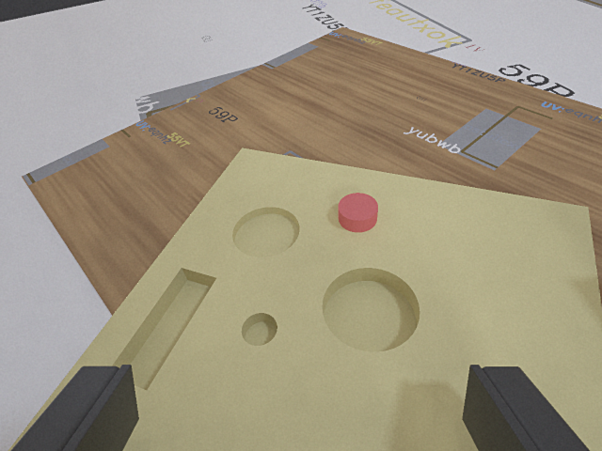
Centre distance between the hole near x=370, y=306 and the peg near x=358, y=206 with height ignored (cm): 4.2
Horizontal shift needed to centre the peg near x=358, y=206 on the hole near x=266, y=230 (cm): 3.8
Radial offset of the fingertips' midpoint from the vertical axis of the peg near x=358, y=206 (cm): 8.0
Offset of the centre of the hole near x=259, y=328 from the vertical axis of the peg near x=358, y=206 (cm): 6.2
